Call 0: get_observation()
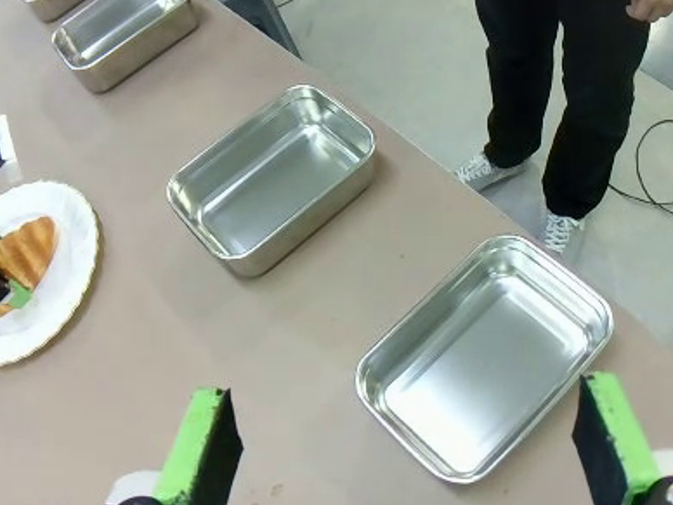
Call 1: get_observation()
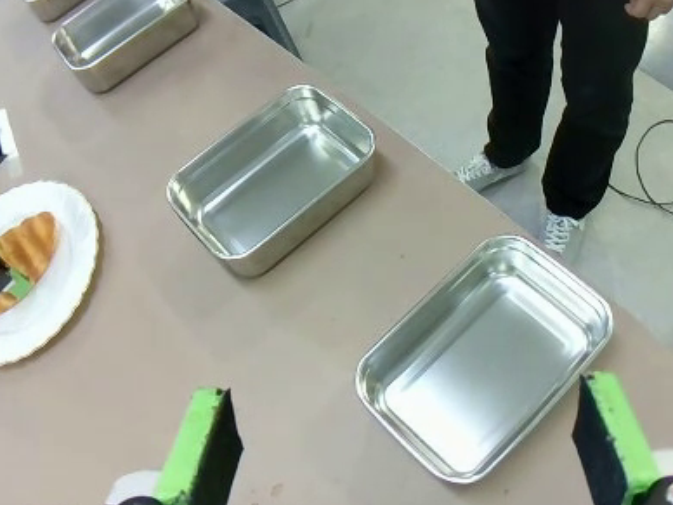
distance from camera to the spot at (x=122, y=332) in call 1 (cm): 58.0
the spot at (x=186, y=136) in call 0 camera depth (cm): 68.8
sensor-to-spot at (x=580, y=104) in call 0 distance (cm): 112.8
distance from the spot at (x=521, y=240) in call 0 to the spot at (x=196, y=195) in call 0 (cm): 31.7
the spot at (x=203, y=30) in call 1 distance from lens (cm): 77.5
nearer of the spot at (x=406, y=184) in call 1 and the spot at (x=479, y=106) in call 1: spot at (x=406, y=184) in call 1
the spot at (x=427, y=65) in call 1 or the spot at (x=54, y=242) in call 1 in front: spot at (x=54, y=242) in call 1
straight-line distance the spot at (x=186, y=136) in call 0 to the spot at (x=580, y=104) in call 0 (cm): 79.3
